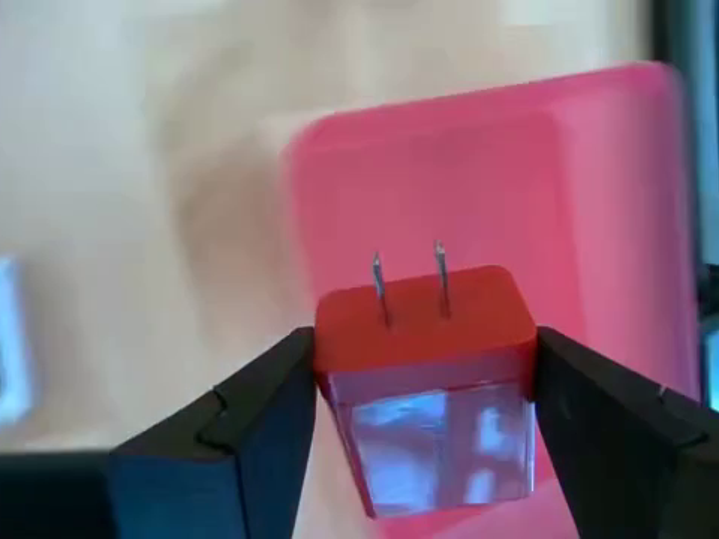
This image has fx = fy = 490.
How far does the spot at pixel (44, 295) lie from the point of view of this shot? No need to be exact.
21 cm

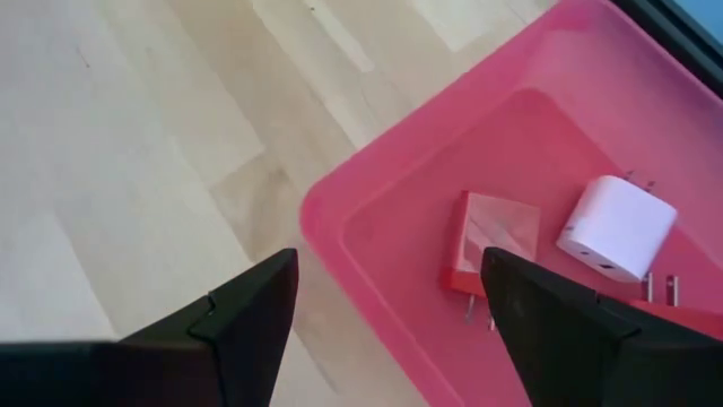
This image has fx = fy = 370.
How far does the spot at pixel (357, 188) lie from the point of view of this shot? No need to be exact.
21 cm

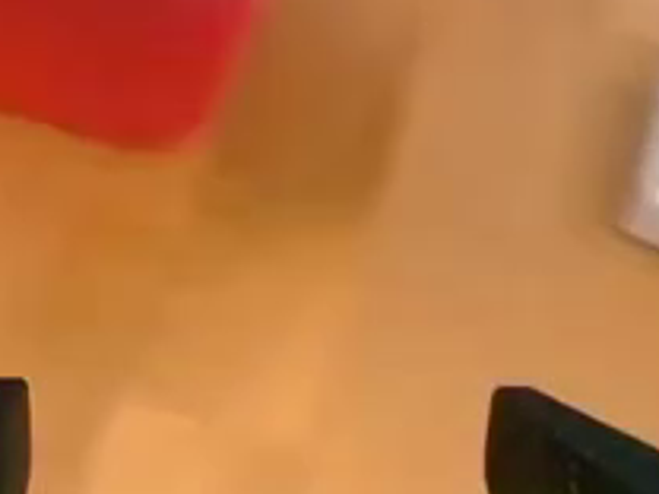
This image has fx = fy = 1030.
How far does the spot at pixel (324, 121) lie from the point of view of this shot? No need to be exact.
29 cm

